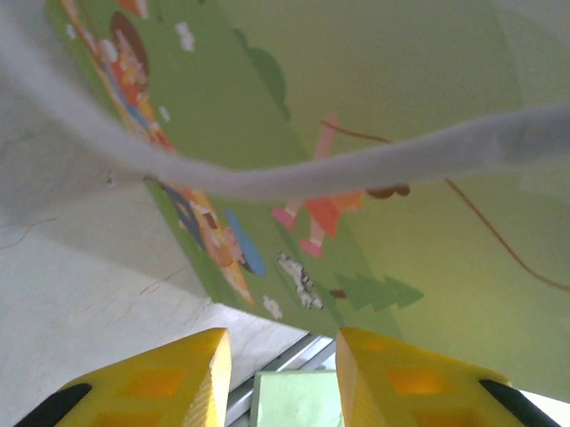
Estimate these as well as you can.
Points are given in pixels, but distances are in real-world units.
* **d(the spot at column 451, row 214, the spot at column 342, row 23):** 1.8 inches
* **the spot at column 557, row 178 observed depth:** 2.3 inches
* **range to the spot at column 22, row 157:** 7.5 inches
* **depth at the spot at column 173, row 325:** 9.0 inches
